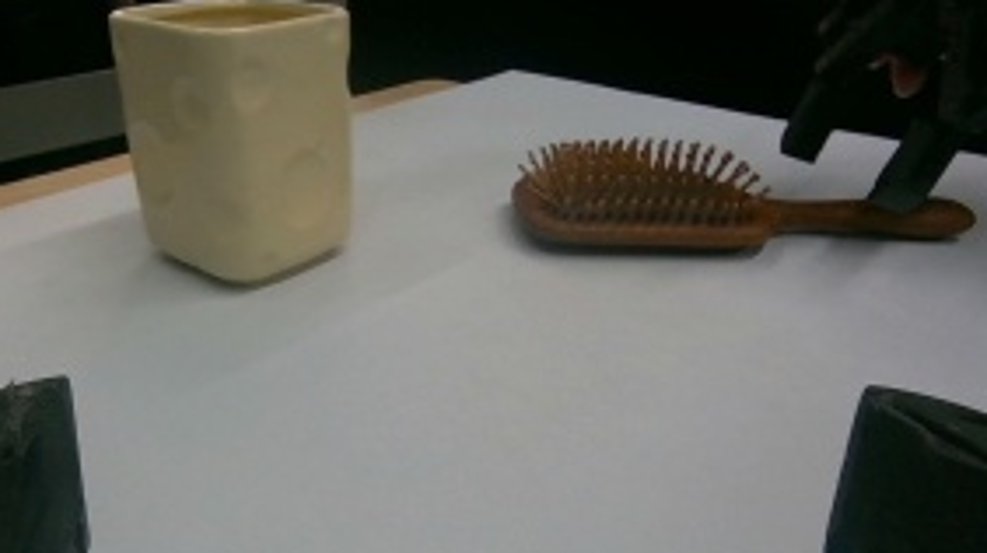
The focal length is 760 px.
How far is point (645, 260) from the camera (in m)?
0.38
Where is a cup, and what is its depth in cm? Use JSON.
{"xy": [239, 138], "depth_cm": 30.4}
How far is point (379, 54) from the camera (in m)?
1.58
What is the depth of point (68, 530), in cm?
8.7
